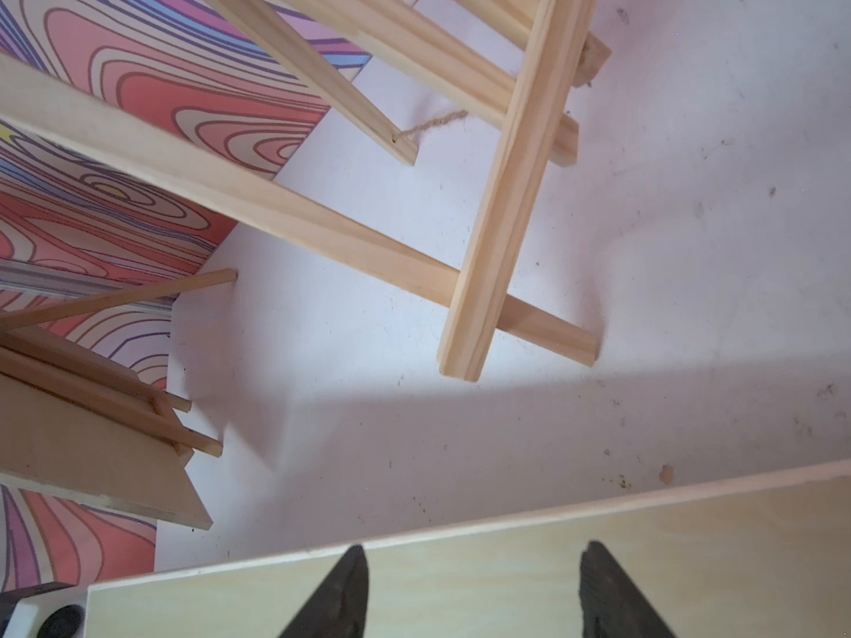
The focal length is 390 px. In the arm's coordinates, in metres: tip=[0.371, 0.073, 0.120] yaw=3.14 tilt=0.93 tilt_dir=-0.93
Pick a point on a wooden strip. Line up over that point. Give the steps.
Wooden strip: pixel (456, 351)
Spot straight below the gripper: (630, 508)
Error right in the image ≈ -0.033 m
Error up in the image ≈ 0.058 m
Image right, in the arm's axes = (cos(yaw), sin(yaw)) = (cos(3.14), sin(3.14)) = (-1.000, 0.002)
Image up, in the arm's axes = (-sin(yaw), cos(yaw)) = (-0.002, -1.000)
Move = error right × image right + error up × image up = -0.033 × (-1.000, 0.002) + 0.058 × (-0.002, -1.000) = (0.033, -0.058) m
New position = tip + move = (0.371, 0.073) + (0.033, -0.058) = (0.404, 0.015) m
Length of the move = √(0.033² + (-0.058)²) = 0.067 m
Lined up before moving (within 0.02 m)? 0.067 ≥ 0.02, so no
